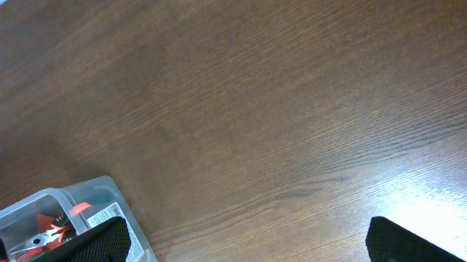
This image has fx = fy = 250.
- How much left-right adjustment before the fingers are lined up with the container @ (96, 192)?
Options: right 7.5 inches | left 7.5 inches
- left 7.5 inches
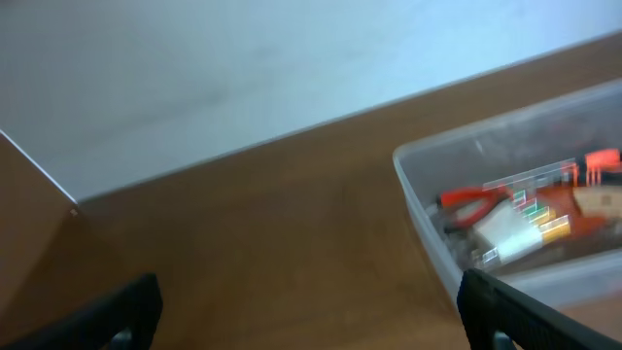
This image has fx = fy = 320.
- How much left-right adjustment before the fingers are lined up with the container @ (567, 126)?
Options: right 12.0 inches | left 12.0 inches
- right 12.0 inches
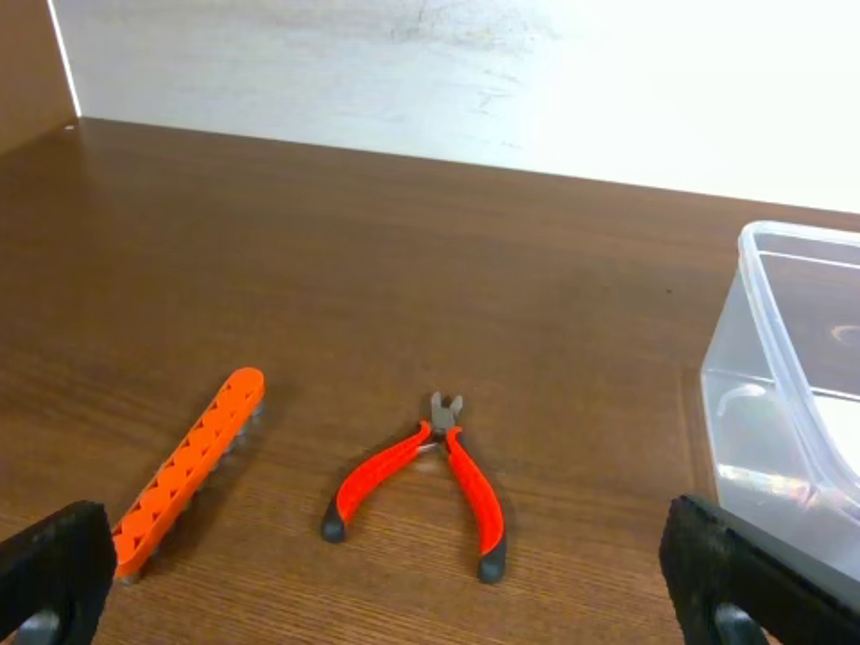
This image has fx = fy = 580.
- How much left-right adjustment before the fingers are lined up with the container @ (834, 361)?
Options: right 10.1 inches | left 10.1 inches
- right 10.1 inches
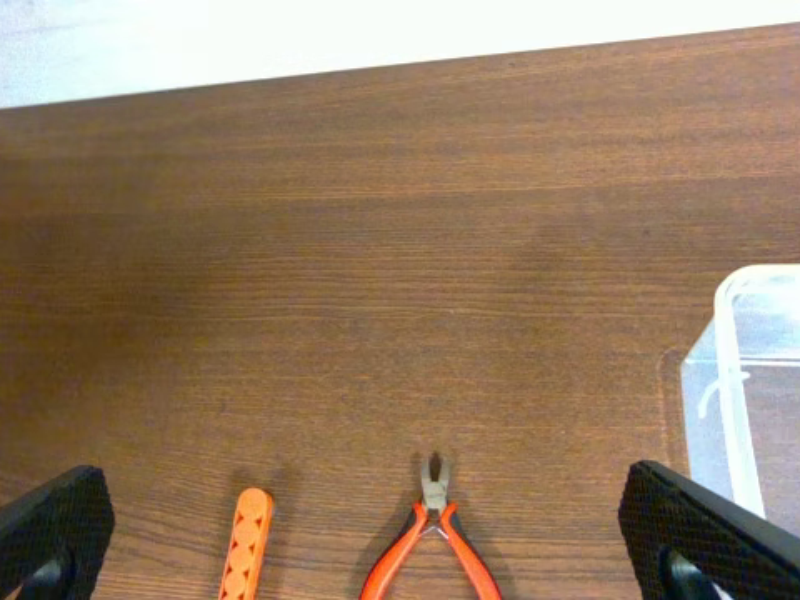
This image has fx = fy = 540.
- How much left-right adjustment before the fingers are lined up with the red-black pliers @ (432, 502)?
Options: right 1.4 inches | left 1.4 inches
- right 1.4 inches
